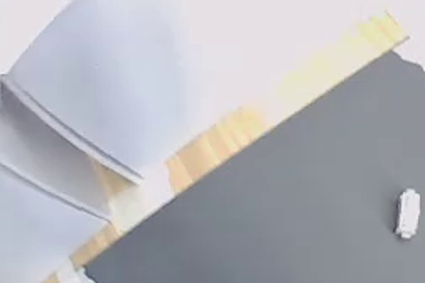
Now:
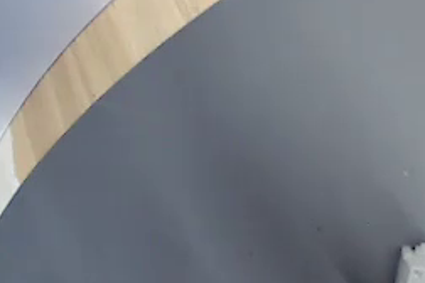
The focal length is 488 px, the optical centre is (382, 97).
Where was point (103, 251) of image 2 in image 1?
[246, 222]
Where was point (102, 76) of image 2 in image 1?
[246, 137]
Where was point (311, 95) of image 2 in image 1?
[356, 141]
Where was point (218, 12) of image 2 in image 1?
[310, 108]
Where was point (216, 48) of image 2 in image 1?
[311, 123]
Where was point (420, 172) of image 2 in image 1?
[404, 169]
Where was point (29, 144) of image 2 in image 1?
[187, 173]
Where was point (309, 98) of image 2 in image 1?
[355, 142]
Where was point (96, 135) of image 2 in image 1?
[245, 164]
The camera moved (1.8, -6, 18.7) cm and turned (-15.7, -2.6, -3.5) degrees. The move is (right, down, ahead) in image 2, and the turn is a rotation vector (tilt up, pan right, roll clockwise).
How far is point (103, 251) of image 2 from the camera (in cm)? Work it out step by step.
Match in image 1: (246, 222)
Lens distortion: too large to triangulate
Estimated depth ~ 12.5 cm
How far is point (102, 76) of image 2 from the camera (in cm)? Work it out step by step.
Match in image 1: (246, 137)
Lens distortion: too large to triangulate
Estimated depth ~ 13.5 cm
